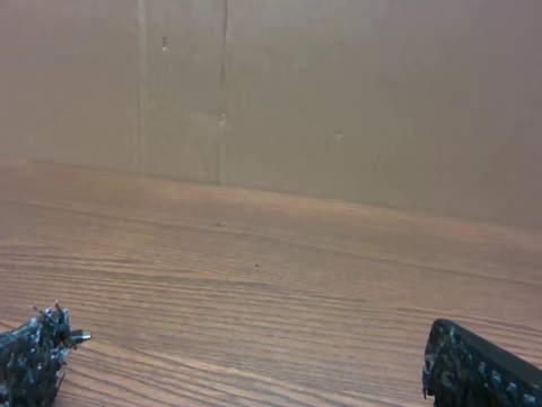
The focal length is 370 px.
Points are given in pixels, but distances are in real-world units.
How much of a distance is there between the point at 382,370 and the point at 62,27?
67.9 centimetres

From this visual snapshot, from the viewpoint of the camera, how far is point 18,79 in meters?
0.63

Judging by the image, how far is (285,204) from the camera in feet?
1.98

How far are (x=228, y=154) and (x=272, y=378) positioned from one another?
41.0 cm

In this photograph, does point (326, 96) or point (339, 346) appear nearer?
point (339, 346)

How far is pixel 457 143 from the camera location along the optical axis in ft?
1.90

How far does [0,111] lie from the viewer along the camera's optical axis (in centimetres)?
65.8

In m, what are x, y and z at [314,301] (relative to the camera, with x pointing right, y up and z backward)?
(0.046, -0.104, -0.392)

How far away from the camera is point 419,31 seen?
52.9 centimetres

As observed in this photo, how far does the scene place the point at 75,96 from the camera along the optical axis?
62.9 cm

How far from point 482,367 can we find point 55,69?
0.73 m

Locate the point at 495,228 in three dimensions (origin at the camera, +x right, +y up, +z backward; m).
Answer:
(0.350, -0.040, -0.590)

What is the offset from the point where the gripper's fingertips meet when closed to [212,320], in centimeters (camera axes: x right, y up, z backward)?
(-5.1, -7.8, -25.6)

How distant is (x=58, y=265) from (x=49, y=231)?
0.281ft

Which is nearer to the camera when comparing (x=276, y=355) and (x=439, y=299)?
(x=276, y=355)

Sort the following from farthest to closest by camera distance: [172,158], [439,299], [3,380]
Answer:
[172,158], [439,299], [3,380]

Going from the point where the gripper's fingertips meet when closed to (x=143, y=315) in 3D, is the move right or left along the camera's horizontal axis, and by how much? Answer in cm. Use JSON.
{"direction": "left", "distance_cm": 11.7}

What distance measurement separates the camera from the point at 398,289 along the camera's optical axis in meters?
0.42

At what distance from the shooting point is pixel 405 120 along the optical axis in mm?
575

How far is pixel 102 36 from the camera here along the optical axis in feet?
1.92

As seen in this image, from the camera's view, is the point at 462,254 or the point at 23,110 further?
the point at 23,110

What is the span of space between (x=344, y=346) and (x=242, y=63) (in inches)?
17.24

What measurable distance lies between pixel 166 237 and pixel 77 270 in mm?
116

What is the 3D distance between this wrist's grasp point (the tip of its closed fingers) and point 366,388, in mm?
250

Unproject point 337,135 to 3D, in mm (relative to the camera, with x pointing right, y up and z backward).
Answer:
(106, 110, -597)

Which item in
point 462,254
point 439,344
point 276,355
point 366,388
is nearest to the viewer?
point 439,344

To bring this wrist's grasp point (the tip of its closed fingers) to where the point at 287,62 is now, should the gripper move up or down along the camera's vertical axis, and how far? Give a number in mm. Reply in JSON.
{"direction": "up", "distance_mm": 252}
